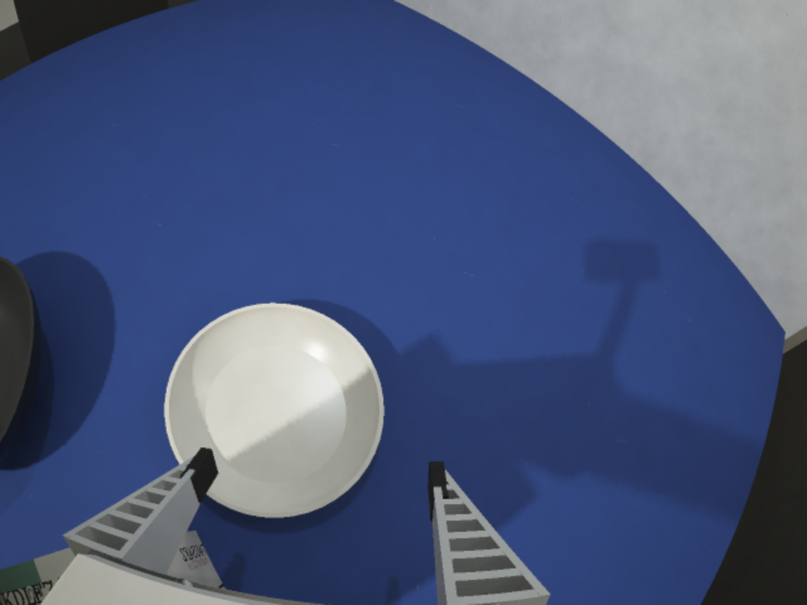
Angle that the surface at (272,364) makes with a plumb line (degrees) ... 90
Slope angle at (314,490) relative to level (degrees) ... 42
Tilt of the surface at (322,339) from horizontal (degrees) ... 42
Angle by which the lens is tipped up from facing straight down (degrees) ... 32
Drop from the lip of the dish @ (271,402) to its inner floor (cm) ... 2
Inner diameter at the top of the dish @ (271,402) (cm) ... 14
